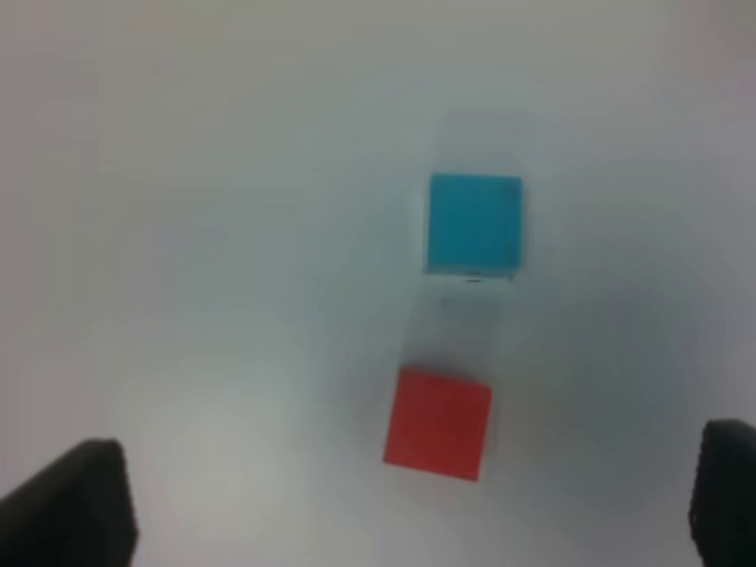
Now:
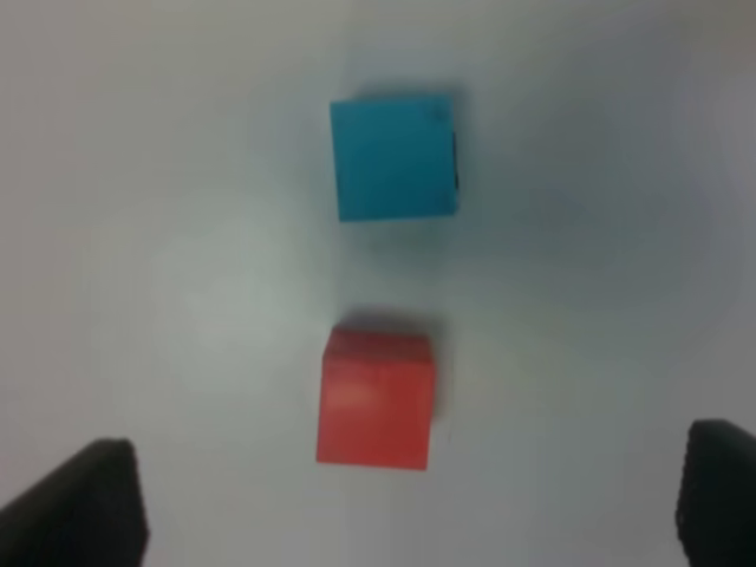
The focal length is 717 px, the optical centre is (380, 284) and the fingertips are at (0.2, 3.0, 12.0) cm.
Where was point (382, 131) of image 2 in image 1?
[466, 198]
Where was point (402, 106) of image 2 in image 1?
[483, 182]
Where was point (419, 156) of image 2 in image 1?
[494, 220]
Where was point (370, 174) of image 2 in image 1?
[455, 229]
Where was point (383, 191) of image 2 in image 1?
[463, 244]
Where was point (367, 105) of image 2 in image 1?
[457, 178]
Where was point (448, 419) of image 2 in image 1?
[498, 450]
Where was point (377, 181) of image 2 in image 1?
[460, 235]
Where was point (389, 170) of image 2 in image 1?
[469, 228]
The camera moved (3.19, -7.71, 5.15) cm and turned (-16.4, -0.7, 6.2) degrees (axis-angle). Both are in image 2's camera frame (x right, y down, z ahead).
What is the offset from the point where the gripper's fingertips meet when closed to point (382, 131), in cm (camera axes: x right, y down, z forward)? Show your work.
In image 1: (466, 198)
Lens distortion: small
With the camera's turn undone = (466, 198) rotated by (16.4, 0.7, -6.2) degrees = (460, -34)
Disparity in y = -34 - 131 = -165 px
Pixels from centre = -34 - 284 = -318 px
Depth = (focal length * move down - pixels from centre * move ahead) / disparity = (717 * (-7.71) - (-318) * 5.15) / (-165) = (-5528.07 - (-1637.7)) / (-165) = -3890.37 / (-165) = 23.6 cm
Right of the camera = (x - centre x) * depth / focal length = (382 - 380) * 23.6 / 717 = 0.1 cm
Down from the camera = (y - centre y) * depth / focal length = (131 - 284) * 23.6 / 717 = -5.0 cm
From the fingertips = (right, down, depth) - fingertips = (0.1, -5.0, 23.6) - (0.2, 3.0, 12.0) = (-0.1, -8.0, 11.6) cm
Between the fingers? no
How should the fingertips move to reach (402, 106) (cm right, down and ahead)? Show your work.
In image 1: (483, 182)
Lens distortion: small
With the camera's turn undone = (483, 182) rotated by (16.4, 0.7, -6.2) degrees = (477, -55)
Disparity in y = -55 - 106 = -161 px
Pixels from centre = -55 - 284 = -339 px
Depth = (focal length * move down - pixels from centre * move ahead) / disparity = (717 * (-7.71) - (-339) * 5.15) / (-161) = (-5528.07 - (-1745.85)) / (-161) = -3782.22 / (-161) = 23.5 cm
Right of the camera = (x - centre x) * depth / focal length = (402 - 380) * 23.5 / 717 = 0.7 cm
Down from the camera = (y - centre y) * depth / focal length = (106 - 284) * 23.5 / 717 = -5.8 cm
From the fingertips = (right, down, depth) - fingertips = (0.7, -5.8, 23.5) - (0.2, 3.0, 12.0) = (0.5, -8.8, 11.5) cm
Between the fingers? no
